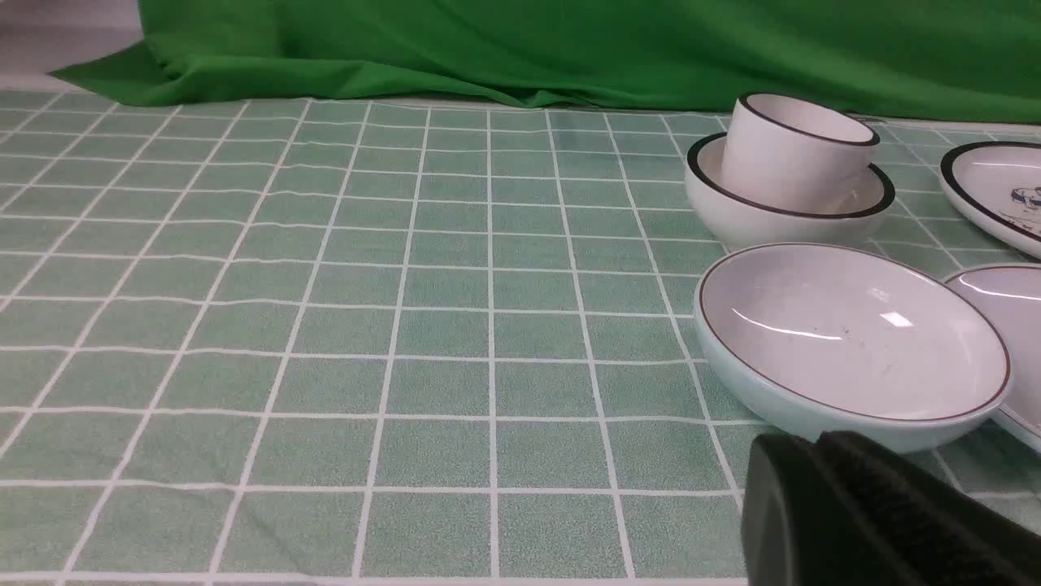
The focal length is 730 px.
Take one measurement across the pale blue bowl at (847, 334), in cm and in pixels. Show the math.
Real size ≈ 12.2 cm
Opposite edges: (696, 325), (1009, 369)
Size in pixels = √((1009 - 696)² + (369 - 325)²) = 316 px
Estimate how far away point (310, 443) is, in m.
0.288
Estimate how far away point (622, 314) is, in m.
0.375
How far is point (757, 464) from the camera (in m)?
0.112
